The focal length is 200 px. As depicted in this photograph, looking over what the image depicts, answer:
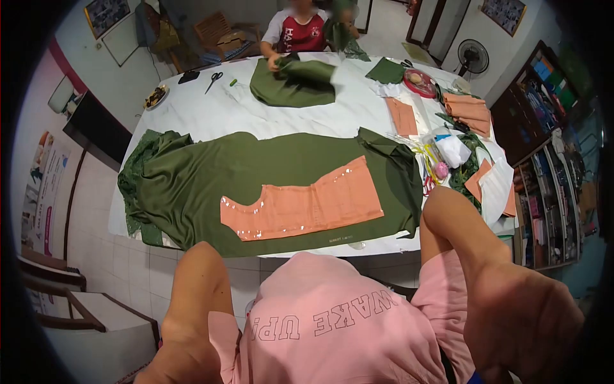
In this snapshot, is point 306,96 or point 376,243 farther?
point 306,96

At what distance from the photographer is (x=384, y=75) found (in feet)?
3.108

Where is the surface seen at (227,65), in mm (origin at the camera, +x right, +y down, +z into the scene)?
(-559, -838, 1015)

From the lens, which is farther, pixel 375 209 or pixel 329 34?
pixel 329 34

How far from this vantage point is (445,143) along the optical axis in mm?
725

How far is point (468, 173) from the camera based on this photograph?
69.2 centimetres

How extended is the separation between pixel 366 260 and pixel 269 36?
1638 millimetres

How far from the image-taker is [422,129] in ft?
2.727

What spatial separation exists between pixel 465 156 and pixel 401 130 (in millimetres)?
330

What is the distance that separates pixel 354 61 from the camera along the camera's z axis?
1.008 metres

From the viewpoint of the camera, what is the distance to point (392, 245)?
0.662m

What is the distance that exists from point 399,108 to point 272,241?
841mm

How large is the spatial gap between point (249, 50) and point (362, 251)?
7.045 feet

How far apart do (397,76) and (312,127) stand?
67.3 cm

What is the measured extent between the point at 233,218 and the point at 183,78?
3.707ft

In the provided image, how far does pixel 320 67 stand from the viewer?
2.596 feet

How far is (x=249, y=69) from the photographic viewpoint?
3.223 ft

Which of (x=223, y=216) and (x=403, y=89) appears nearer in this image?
(x=223, y=216)

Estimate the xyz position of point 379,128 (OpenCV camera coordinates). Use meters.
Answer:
(0.308, -0.291, 0.823)

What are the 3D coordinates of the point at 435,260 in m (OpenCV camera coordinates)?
(0.171, 0.095, 0.220)

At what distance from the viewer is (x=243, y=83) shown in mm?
944
